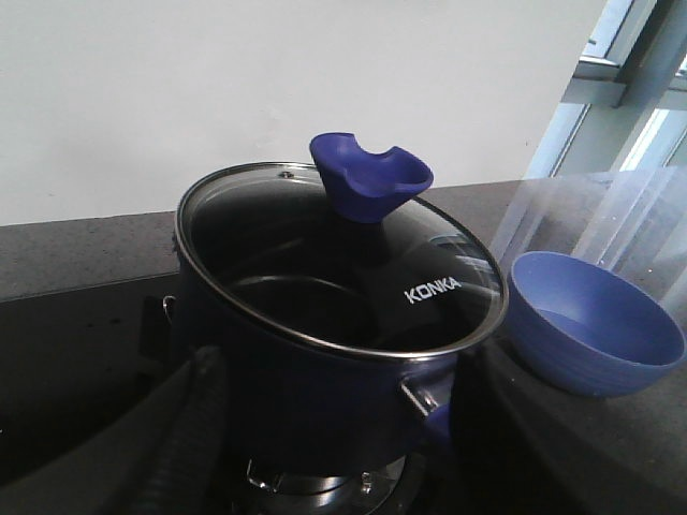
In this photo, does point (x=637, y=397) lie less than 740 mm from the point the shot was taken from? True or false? true
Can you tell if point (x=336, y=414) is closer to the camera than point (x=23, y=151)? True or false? true
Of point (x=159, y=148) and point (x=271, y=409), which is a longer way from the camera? point (x=159, y=148)
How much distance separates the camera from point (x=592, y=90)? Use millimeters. 1489
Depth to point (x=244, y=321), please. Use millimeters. 213
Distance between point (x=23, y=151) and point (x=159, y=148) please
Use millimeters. 104
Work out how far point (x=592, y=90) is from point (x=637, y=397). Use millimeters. 1236
